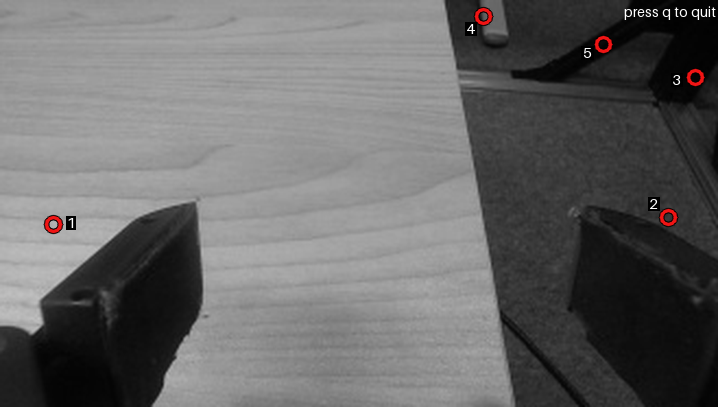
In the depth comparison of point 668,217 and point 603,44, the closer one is point 668,217.
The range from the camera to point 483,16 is 132.9 centimeters.
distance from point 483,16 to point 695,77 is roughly 52.8 centimeters
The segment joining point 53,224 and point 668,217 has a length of 102.8 centimeters.
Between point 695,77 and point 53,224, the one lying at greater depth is point 695,77.
